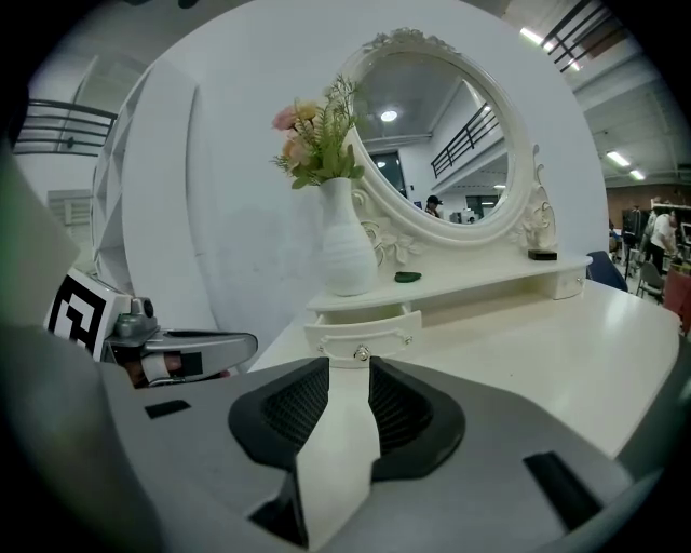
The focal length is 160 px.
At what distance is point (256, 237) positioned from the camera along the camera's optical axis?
426mm

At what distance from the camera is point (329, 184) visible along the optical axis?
0.247 meters

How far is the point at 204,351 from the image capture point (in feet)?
0.325

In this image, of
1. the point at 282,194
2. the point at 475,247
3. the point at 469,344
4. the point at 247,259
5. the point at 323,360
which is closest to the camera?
the point at 323,360

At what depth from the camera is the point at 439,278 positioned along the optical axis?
0.969 feet

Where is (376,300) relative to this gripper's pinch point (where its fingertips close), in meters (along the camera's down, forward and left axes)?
(-0.015, 0.143, -0.053)

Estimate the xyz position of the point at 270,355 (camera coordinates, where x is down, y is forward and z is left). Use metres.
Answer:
(0.158, 0.290, 0.151)

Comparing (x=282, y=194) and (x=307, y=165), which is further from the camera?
(x=282, y=194)

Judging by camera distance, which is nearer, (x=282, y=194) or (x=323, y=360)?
(x=323, y=360)

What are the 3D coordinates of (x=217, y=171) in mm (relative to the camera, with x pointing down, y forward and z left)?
(-340, 391, 416)

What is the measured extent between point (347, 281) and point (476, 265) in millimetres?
315

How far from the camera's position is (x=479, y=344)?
0.207m

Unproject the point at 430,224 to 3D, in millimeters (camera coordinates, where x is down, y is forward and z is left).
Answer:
(-111, 316, -178)

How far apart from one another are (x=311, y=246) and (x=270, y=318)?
0.859 ft

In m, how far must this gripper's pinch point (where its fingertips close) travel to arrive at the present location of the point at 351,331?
0.108

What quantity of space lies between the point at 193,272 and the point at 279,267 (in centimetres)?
34.8

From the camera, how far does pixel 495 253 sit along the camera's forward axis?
12.53 inches

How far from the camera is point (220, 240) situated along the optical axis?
0.443 m

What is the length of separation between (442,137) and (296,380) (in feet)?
12.897

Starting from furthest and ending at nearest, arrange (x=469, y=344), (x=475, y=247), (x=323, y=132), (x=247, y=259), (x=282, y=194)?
(x=247, y=259)
(x=282, y=194)
(x=475, y=247)
(x=469, y=344)
(x=323, y=132)

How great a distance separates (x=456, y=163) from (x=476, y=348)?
3787mm

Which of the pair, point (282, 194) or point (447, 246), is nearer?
point (447, 246)

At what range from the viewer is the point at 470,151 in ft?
7.754

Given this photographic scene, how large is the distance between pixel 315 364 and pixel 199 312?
61.3cm

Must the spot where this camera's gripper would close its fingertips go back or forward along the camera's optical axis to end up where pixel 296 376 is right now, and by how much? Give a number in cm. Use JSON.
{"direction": "back", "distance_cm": 3.4}

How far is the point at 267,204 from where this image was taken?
15.79 inches

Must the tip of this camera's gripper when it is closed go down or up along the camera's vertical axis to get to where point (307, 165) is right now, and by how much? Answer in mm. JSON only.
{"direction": "up", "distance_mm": 224}
